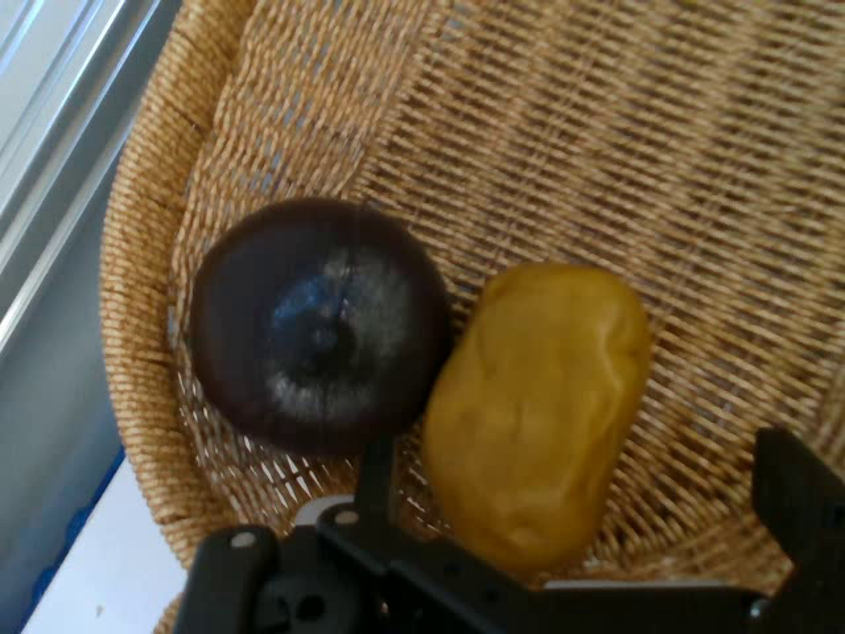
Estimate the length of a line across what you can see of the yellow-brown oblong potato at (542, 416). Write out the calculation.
Physical span ~ 5.5 cm
Edges: (436, 382), (623, 443)
Span in the image = sqrt((623 - 436)**2 + (443 - 382)**2) = 197 px
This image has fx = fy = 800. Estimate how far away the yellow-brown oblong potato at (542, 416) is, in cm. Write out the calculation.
Distance from the camera = focal length * physical span / span in the image = 800 * 5.5 / 197 = 22.3 cm
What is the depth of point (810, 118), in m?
0.256
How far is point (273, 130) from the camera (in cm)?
27.9
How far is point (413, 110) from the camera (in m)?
0.293
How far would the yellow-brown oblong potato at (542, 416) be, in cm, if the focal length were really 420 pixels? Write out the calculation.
Distance from the camera = focal length * physical span / span in the image = 420 * 5.5 / 197 = 11.7 cm
